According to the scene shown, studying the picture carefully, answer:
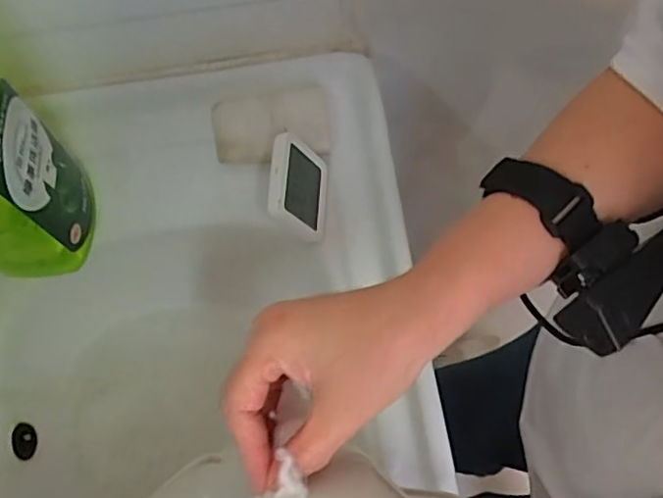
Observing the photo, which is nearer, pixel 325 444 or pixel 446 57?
pixel 325 444

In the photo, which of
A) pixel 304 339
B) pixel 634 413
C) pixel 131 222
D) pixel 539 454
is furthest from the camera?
pixel 131 222

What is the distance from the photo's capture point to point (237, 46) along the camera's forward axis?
0.547 m

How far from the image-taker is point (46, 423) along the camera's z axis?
0.545 metres

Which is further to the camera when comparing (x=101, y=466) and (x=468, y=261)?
(x=101, y=466)

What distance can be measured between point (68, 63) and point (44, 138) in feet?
0.376

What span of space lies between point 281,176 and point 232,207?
8.1 centimetres

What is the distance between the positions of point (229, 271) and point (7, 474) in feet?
0.804

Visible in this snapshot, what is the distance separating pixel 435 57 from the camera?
0.588 meters

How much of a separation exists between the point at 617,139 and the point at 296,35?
33.4 centimetres

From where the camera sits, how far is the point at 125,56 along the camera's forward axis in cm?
54.2

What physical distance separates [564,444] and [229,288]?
327mm

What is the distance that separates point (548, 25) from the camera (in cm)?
58.1

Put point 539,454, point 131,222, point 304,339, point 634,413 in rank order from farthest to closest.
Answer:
point 131,222 → point 539,454 → point 634,413 → point 304,339

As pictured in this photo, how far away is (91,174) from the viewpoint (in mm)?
547

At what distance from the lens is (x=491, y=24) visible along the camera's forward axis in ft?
1.849

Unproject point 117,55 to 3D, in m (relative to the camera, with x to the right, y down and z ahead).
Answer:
(-0.192, -0.174, 0.541)

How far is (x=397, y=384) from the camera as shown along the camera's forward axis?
0.276 metres

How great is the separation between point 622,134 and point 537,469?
27.3 cm

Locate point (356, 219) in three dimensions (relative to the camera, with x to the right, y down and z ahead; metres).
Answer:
(0.022, -0.027, 0.541)

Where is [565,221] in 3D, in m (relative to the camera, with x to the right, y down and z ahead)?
(0.113, -0.013, 0.290)

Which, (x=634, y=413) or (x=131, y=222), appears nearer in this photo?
(x=634, y=413)

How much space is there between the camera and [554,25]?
0.580 meters
